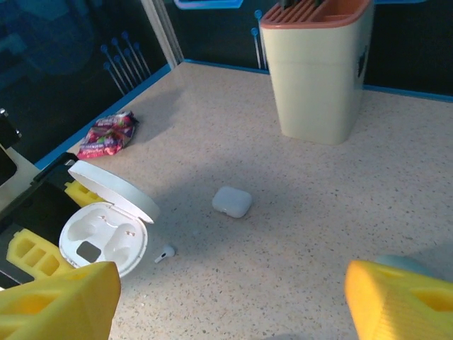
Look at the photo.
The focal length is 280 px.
Measured from the camera, the smaller white case at (231,201) is 42.0 cm away.
The real width of the smaller white case at (231,201) is roughly 5.7 cm.
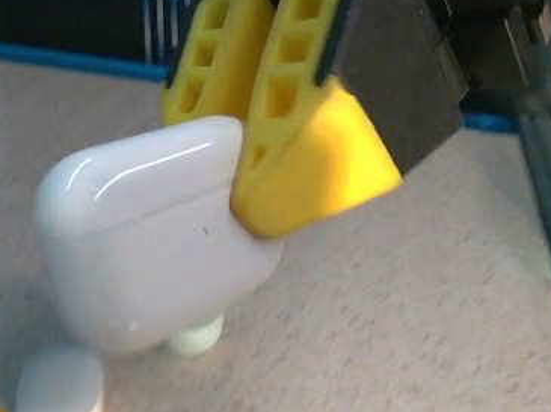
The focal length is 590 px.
Measured from the camera, the charging case at (148,252) is 11.9 cm away.
The real width of the charging case at (148,252) is roughly 3.9 cm.
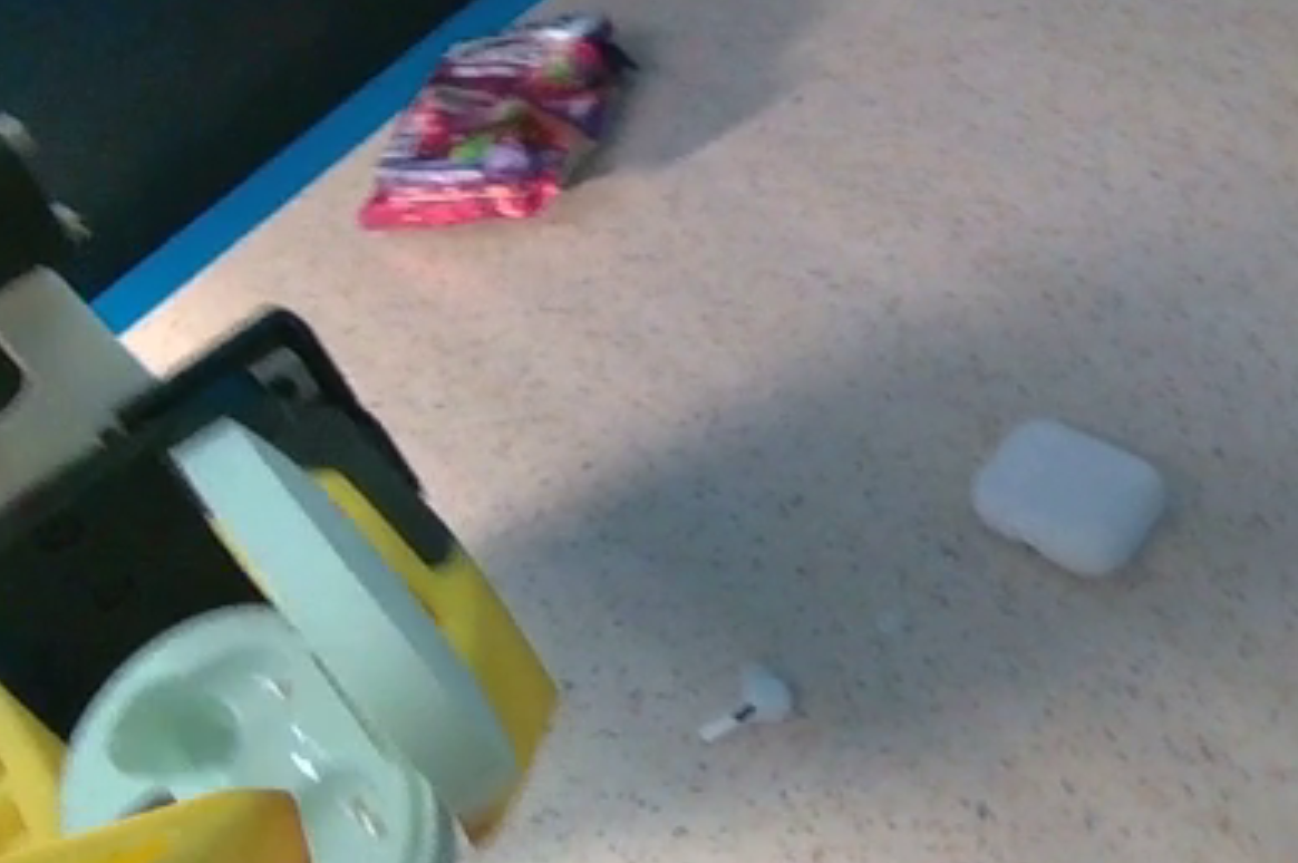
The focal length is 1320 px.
Measured from the camera, the white pebble-like case at (1068,493) is 42.5 cm away.
The real width of the white pebble-like case at (1068,493) is roughly 5.6 cm.
